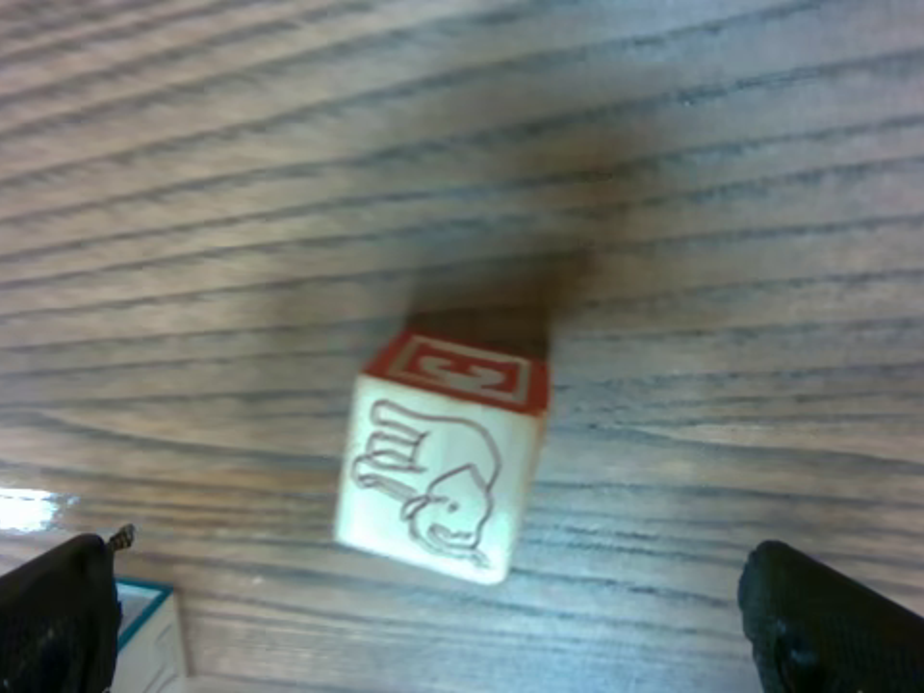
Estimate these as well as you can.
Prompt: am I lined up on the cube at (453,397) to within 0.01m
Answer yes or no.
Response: no

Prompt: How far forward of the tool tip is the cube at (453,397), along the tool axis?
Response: ~1.1cm

